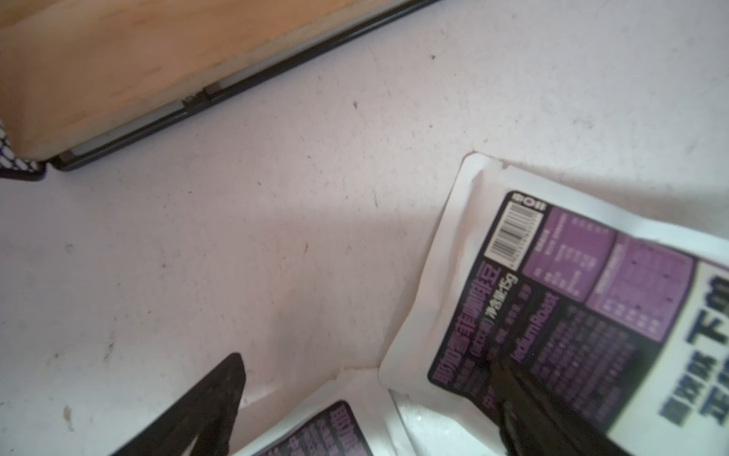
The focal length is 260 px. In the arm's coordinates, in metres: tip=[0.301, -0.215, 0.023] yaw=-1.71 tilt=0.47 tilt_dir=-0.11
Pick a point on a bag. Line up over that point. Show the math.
Bag: at (565, 287)
Where the gripper would land: (366, 352)
Gap right in the image ≈ 0.072 m
Gap up in the image ≈ 0.028 m
Image right, in the arm's axes = (cos(yaw), sin(yaw)) = (cos(-1.71), sin(-1.71)) = (-0.139, -0.990)
Image up, in the arm's axes = (-sin(yaw), cos(yaw)) = (0.990, -0.139)
Move = gap right * image right + gap up * image up = 0.072 * (-0.139, -0.990) + 0.028 * (0.990, -0.139) = (0.018, -0.075) m
Target = tip + move = (0.301, -0.215) + (0.018, -0.075) = (0.319, -0.290) m
Length of the move = sqrt(0.018^2 + (-0.075)^2) = 0.077 m
Lined up before moving (within 0.02 m)? 0.077 >= 0.02, so no
